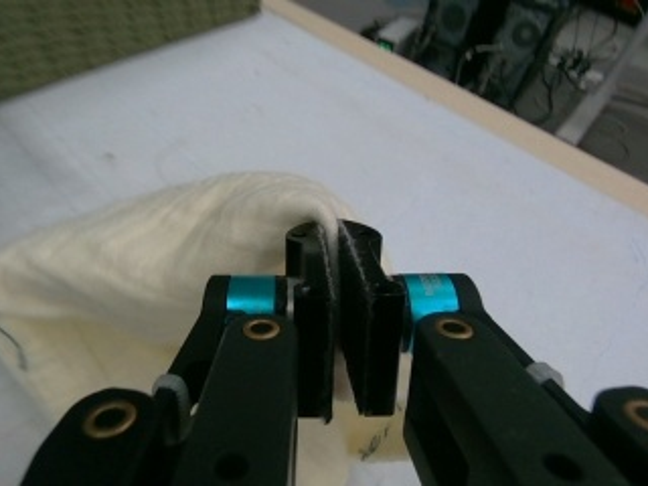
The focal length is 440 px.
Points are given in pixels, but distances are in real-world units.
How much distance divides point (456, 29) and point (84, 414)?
1668 mm

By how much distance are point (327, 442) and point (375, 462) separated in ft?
0.08

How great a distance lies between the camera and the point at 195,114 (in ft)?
1.09

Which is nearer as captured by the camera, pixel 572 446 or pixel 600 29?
pixel 572 446

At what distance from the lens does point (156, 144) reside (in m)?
0.30

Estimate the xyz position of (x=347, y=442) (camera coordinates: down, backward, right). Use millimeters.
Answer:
(82, -183, 9)

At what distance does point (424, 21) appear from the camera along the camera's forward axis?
1543 millimetres

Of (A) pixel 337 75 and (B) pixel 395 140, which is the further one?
(A) pixel 337 75

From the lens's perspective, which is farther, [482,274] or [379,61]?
[379,61]

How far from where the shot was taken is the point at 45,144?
11.34 inches

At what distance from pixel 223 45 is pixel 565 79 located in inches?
72.27

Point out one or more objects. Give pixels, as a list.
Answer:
- cloth [158,264]

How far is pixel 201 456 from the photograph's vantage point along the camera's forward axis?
0.04m

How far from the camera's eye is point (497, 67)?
157.4cm

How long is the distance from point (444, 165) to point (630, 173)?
1462 mm

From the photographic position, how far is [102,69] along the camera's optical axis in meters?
0.36

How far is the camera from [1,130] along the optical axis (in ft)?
0.96

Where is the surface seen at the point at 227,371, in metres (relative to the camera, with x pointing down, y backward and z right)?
(0.017, -0.058, -0.013)
